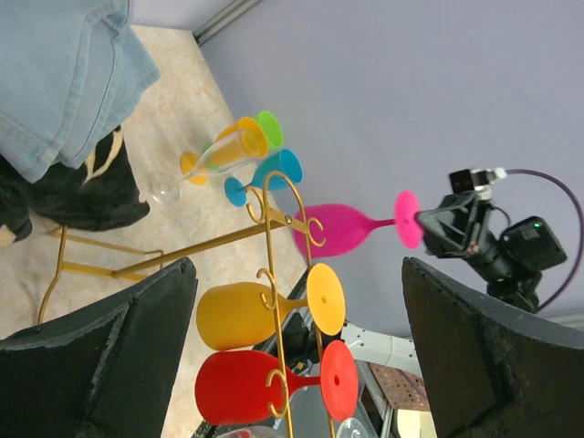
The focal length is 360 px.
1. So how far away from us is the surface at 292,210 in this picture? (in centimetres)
104.7 centimetres, roughly.
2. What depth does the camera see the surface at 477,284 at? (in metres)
About 0.928 metres.
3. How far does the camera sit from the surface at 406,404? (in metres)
The depth is 1.173 metres.
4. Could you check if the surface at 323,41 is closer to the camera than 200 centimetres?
Yes.
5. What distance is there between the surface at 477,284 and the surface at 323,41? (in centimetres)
Roughly 72.7 centimetres in a straight line.
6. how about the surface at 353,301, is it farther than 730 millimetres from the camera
Yes.
